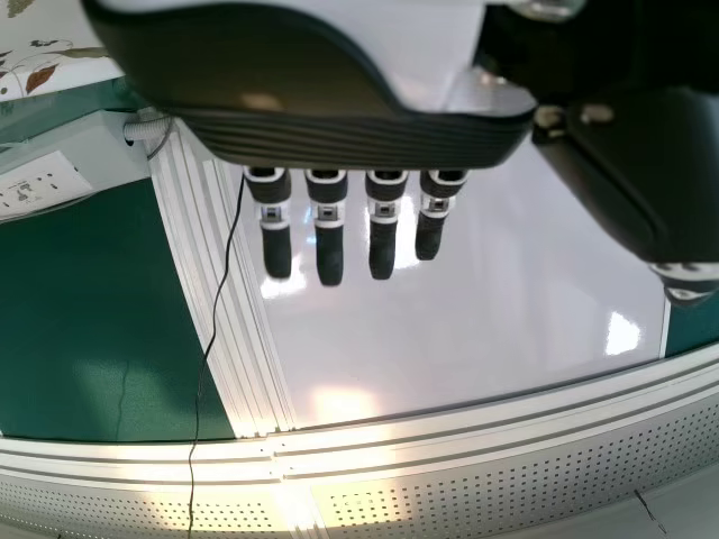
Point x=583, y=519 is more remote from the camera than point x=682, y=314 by 4.6 inches.
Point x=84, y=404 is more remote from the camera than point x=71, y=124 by 8.9 inches.
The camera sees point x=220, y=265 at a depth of 23.1 inches.
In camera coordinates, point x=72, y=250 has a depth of 22.8 inches.
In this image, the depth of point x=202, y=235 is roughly 22.7 inches.
